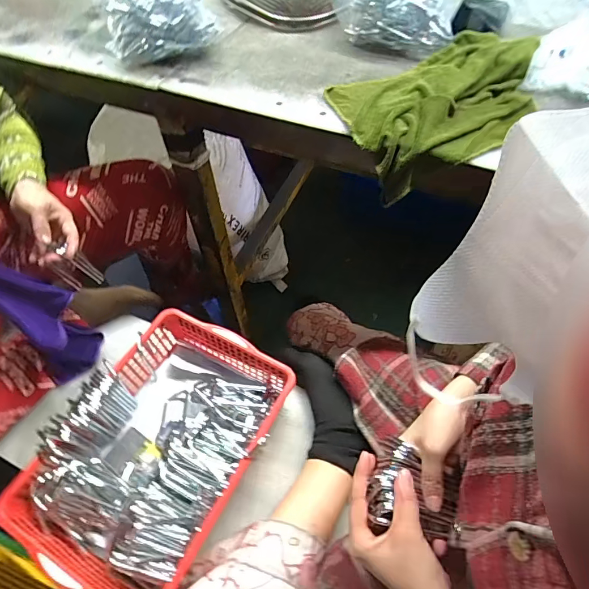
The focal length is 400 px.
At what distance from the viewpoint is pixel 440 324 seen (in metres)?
0.17

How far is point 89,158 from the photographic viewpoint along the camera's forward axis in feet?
3.43

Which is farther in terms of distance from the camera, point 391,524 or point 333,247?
point 333,247

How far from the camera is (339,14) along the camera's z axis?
64.0 centimetres

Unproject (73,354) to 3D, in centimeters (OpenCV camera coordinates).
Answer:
(-38.4, 10.5, 69.2)

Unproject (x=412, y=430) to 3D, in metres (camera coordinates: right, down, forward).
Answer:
(0.127, 0.147, 0.430)

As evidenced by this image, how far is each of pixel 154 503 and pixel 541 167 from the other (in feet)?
1.89

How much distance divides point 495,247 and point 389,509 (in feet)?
1.08

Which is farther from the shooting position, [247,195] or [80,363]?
[247,195]

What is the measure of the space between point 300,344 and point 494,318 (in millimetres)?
588

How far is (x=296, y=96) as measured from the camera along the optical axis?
561 mm

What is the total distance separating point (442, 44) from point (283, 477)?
694mm

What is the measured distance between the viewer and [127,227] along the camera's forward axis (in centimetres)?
75.2

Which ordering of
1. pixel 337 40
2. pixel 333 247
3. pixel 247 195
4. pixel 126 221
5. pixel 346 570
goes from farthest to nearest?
1. pixel 333 247
2. pixel 247 195
3. pixel 126 221
4. pixel 337 40
5. pixel 346 570

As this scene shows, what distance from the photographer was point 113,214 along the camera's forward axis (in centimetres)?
73.2

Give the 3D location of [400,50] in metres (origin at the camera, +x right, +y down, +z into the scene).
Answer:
(0.160, -0.371, 0.602)

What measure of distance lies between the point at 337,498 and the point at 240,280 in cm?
60.7

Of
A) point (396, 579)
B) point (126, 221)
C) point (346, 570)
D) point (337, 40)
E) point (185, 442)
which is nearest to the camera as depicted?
point (396, 579)

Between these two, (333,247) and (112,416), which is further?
(333,247)

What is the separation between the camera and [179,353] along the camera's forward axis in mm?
700

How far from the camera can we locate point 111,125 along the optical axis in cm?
95.7

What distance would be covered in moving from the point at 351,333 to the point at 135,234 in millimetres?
449

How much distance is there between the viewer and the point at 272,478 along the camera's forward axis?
0.60 m
